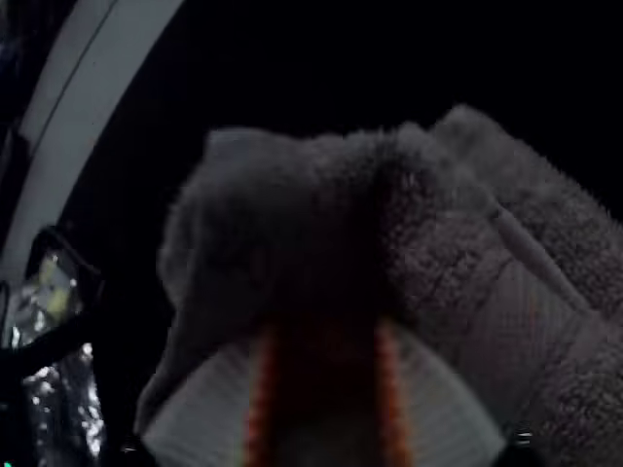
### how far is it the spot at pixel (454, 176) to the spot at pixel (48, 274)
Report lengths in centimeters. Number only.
32.8

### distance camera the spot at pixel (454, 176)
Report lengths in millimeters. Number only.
113

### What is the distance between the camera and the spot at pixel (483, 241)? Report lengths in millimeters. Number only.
109

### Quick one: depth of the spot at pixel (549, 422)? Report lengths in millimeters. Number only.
93

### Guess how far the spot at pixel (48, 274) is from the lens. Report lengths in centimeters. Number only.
34.6

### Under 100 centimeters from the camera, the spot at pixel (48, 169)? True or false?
True

